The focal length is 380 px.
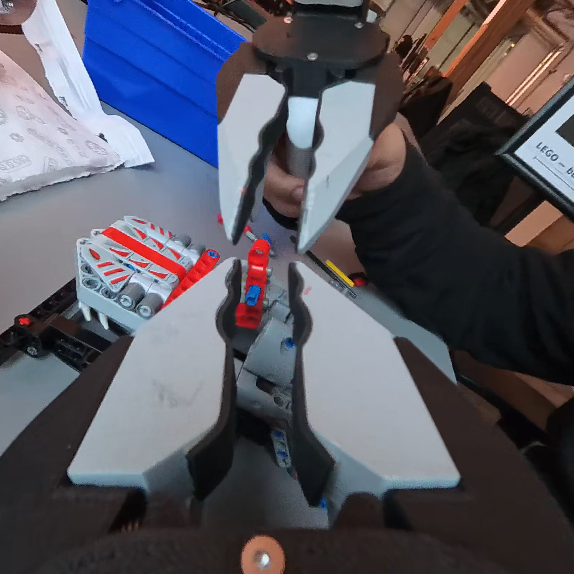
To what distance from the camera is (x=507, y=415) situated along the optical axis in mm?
533

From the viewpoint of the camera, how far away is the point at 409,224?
343 millimetres

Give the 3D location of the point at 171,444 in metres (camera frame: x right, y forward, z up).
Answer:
(-0.022, 0.067, -0.029)

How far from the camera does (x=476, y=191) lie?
116.1 centimetres

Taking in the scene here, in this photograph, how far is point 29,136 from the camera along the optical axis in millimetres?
251

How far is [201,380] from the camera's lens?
0.265 feet

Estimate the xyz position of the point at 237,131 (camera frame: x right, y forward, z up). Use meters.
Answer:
(-0.024, 0.174, 0.071)

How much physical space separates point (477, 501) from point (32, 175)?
0.282 meters

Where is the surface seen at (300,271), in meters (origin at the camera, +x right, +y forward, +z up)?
(0.004, 0.123, 0.005)

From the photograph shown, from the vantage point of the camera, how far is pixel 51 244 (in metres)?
0.222

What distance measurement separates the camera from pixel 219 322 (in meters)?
0.099

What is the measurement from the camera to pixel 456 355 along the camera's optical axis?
54.4 centimetres

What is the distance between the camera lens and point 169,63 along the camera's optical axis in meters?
0.361
